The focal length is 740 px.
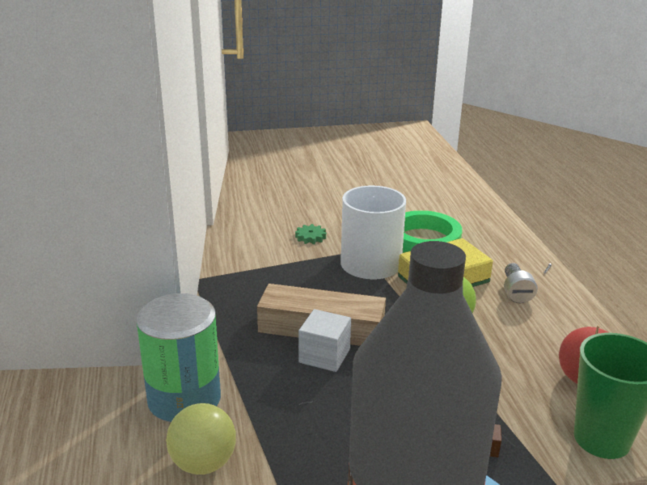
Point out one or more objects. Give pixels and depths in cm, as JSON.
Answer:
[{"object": "cup", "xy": [610, 398], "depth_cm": 65.4}, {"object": "can", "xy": [179, 353], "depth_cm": 68.4}, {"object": "block", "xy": [300, 304], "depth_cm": 85.0}, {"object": "bolt", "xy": [519, 284], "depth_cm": 90.9}]

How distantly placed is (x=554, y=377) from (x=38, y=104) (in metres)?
0.588

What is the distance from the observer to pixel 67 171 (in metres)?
0.693

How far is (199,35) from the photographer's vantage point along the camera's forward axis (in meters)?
0.957

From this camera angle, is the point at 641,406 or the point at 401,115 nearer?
the point at 641,406

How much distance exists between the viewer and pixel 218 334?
858 mm

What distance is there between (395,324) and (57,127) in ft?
1.347

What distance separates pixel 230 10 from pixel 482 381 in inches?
42.28

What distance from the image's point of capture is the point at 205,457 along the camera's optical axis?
2.100 ft

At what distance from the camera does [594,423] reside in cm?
68.0

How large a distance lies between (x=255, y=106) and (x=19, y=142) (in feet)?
2.569

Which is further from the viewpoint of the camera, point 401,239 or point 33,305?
point 401,239

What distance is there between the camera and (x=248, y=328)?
0.869 m

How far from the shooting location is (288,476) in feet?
2.199

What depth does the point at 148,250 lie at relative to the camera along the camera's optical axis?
2.425ft

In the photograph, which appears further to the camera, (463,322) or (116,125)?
(116,125)

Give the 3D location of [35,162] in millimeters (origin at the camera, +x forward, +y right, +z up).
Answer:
(686, -267, 74)

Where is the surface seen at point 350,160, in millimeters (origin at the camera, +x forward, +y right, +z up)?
(1320, 48, 146)
